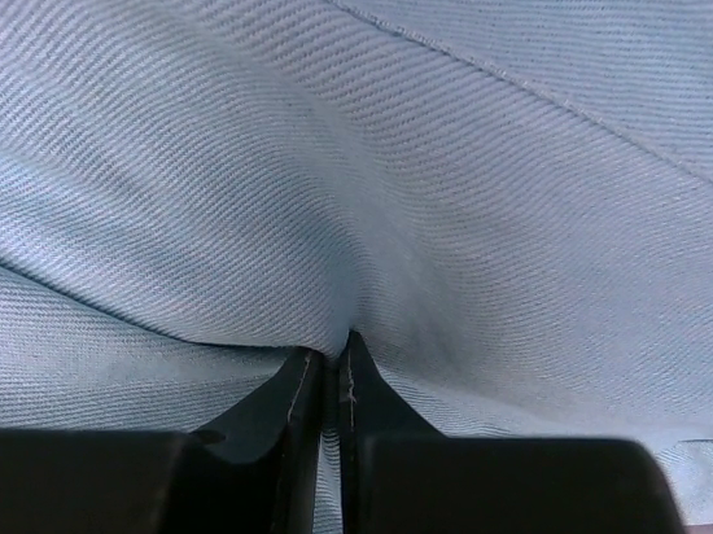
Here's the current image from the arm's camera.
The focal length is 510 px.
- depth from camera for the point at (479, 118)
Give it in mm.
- 104 mm
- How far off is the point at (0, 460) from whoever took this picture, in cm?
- 3.2 cm
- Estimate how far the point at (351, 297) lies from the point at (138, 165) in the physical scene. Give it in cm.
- 5.7 cm
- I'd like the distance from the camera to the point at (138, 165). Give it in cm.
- 10.2 cm
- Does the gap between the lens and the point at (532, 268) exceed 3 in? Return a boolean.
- True
